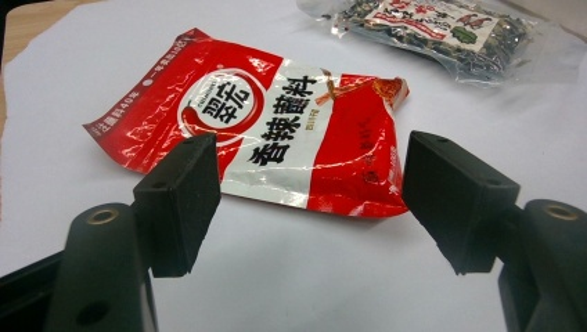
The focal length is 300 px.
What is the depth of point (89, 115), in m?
0.237
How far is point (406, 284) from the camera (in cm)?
16.3
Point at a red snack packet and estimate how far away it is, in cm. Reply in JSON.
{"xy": [298, 119], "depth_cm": 22.8}
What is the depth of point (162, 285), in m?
0.157
